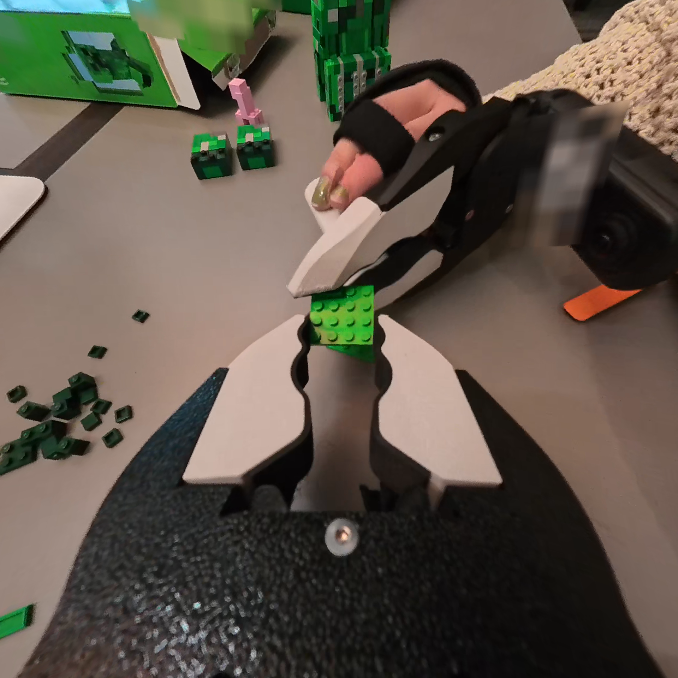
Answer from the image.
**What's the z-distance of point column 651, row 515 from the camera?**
~138 millimeters

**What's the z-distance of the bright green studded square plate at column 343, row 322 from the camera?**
~141 millimeters

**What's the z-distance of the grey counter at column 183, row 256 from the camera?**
~230 millimeters

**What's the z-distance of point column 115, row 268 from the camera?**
~227 millimeters

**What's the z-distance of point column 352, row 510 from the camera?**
~144 millimeters

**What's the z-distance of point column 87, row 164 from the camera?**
~296 millimeters

